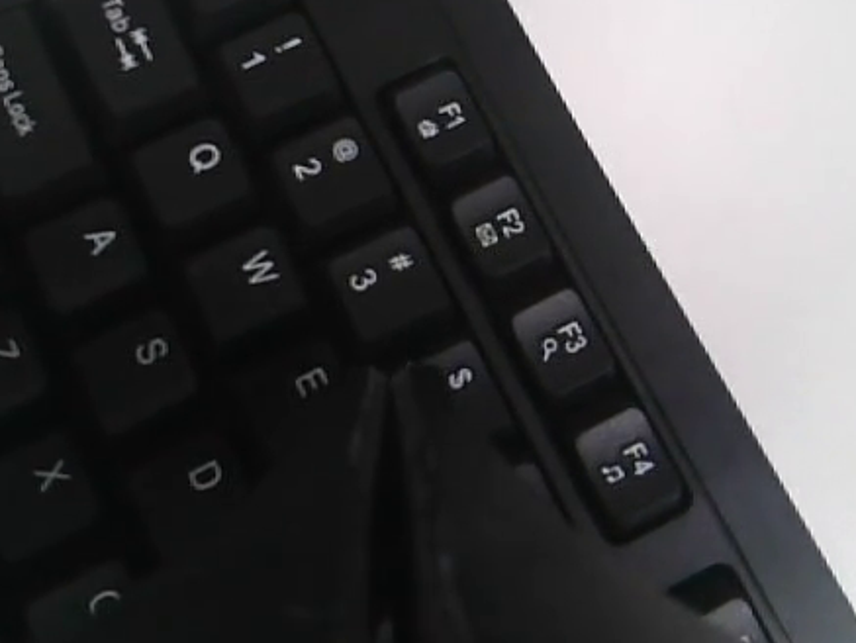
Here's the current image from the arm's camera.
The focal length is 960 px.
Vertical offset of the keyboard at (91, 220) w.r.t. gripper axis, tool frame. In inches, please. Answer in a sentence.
I'd say 0.9 in up.
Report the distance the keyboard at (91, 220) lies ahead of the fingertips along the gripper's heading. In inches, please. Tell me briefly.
1.3 in more.
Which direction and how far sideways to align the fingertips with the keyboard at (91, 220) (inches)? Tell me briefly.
Close to 1.7 in to the left.
